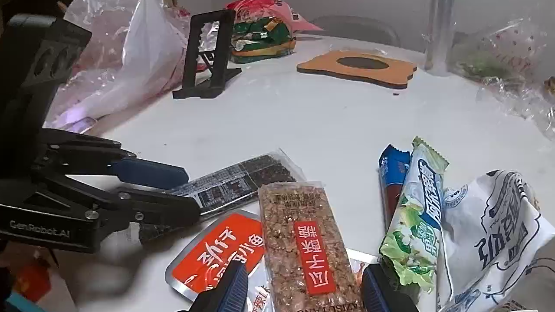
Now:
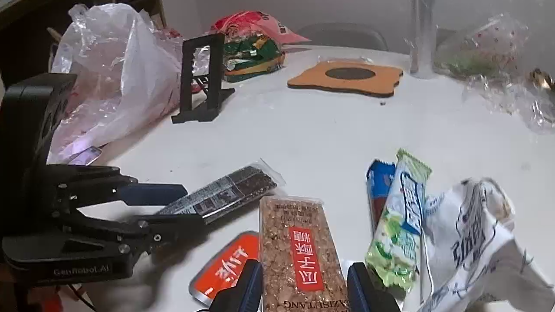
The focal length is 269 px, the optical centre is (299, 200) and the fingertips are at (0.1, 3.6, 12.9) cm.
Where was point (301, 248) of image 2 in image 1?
[308, 246]
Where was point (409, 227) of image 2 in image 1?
[429, 219]
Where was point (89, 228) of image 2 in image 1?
[63, 187]
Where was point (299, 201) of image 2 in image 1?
[300, 188]
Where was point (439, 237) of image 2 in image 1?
[460, 233]
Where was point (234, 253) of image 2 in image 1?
[220, 235]
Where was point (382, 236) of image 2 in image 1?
[400, 225]
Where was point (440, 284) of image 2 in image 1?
[463, 286]
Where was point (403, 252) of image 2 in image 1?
[423, 246]
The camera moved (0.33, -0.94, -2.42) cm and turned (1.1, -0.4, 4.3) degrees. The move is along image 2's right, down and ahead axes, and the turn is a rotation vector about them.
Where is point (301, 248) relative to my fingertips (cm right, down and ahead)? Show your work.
Match in image 1: (308, 246)
Lens distortion: too large to triangulate
Depth by eye ≈ 13.6 cm
Right of the camera = (x - centre x) · depth / focal length = (301 - 299) · 13.6 / 269 = 0.1 cm
Down from the camera = (y - centre y) · depth / focal length = (248 - 200) · 13.6 / 269 = 2.4 cm
From the fingertips = (right, down, depth) - fingertips = (0.1, 2.4, 13.6) - (0.1, 3.6, 12.9) = (0.0, -1.2, 0.7) cm
Is that point where the fingertips would close? maybe
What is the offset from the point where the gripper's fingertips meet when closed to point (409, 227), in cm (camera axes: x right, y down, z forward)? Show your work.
Match in image 1: (429, 219)
Lens distortion: too large to triangulate
Depth by eye ≈ 15.5 cm
Right of the camera ≈ 6.7 cm
Down from the camera ≈ 1.6 cm
From the fingertips = (right, down, depth) - fingertips = (6.7, 1.6, 15.5) - (0.1, 3.6, 12.9) = (6.6, -2.0, 2.6) cm
Is that point where the fingertips would close? no
